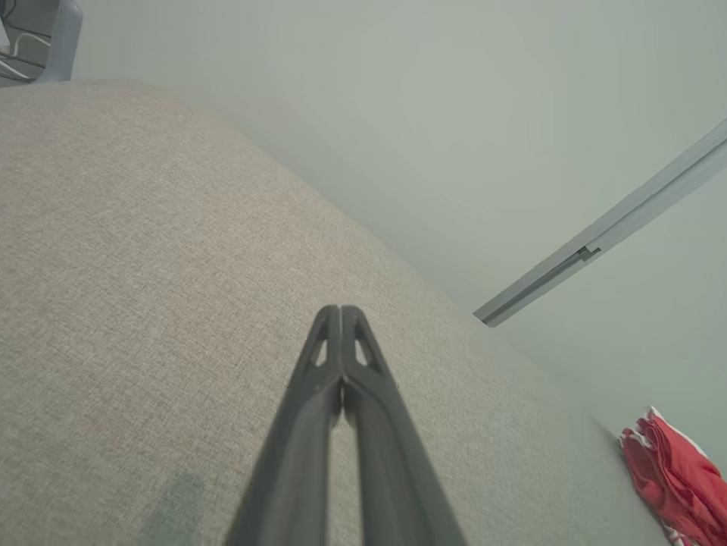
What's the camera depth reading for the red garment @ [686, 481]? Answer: 40.8 centimetres.
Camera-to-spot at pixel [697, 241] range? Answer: 66.8 centimetres.
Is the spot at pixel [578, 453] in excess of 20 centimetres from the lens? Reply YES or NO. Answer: YES.
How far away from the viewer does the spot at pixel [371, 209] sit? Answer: 72.8 centimetres.
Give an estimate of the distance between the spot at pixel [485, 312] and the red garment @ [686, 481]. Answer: 44.7 centimetres.
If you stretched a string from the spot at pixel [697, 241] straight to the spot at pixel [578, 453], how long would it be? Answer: 52.7 centimetres.
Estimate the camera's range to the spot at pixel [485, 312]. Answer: 81.5 centimetres.
